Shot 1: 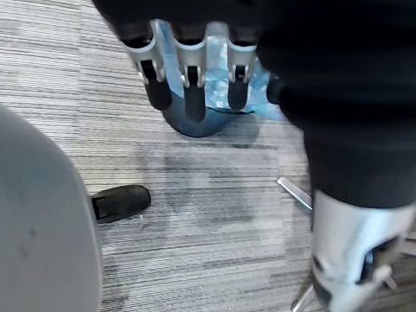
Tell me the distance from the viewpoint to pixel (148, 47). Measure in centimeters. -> 12.0 centimeters
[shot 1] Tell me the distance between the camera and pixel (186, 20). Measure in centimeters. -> 6.6 centimeters
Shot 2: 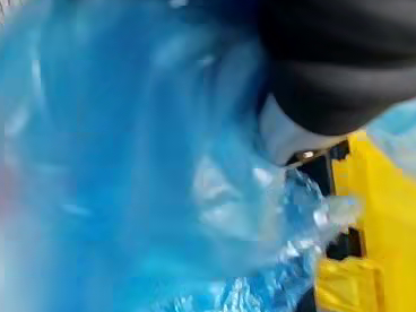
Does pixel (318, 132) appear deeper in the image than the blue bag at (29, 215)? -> no
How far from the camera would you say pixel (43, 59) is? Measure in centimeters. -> 8.6 centimeters
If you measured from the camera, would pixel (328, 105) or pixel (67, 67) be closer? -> pixel (328, 105)
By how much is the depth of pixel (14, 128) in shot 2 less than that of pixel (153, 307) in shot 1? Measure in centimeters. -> 41.4 centimeters
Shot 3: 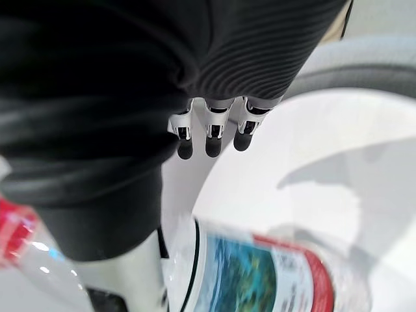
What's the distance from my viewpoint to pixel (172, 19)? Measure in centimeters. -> 3.9 centimeters
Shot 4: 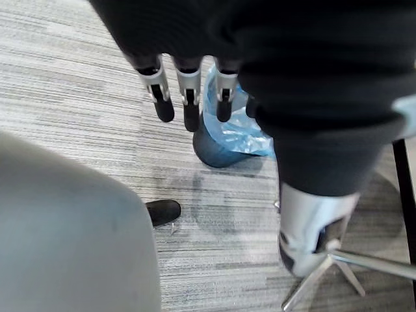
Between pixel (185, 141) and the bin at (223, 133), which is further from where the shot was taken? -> pixel (185, 141)
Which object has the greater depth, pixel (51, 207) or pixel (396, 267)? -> pixel (396, 267)
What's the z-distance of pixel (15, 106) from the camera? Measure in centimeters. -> 48.1 centimeters
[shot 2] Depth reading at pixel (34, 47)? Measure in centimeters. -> 8.4 centimeters
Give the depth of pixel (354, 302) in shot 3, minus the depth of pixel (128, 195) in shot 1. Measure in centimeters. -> -37.9 centimeters
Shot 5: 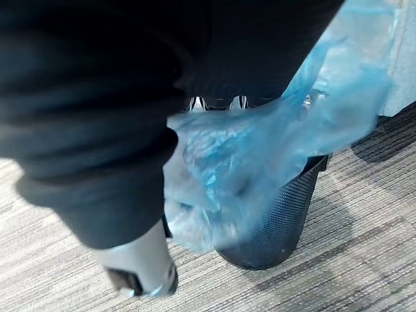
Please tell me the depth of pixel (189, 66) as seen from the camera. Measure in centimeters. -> 5.6 centimeters
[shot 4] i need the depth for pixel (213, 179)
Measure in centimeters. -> 59.5 centimeters
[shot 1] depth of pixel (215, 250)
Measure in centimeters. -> 56.4 centimeters
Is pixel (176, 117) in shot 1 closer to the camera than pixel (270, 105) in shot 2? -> no
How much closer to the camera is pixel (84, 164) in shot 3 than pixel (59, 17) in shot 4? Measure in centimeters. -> 51.2 centimeters
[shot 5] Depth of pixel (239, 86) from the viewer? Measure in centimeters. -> 7.9 centimeters
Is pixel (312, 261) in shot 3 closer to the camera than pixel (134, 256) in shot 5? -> no
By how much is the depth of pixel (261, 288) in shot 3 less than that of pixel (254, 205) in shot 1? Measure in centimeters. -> 48.9 centimeters
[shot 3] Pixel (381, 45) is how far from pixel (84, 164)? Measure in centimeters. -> 30.0 centimeters
